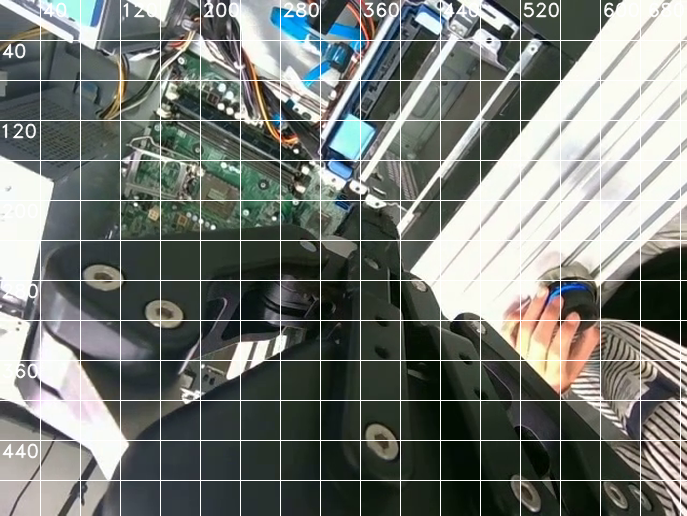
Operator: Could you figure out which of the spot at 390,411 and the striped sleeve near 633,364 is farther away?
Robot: striped sleeve near 633,364
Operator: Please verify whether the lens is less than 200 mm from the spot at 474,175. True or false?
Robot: false
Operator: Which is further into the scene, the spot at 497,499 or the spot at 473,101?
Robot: spot at 473,101
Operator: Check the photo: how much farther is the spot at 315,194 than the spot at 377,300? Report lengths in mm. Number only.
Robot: 353
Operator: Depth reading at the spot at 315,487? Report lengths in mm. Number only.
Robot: 62
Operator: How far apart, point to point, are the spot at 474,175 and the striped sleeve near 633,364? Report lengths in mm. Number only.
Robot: 592
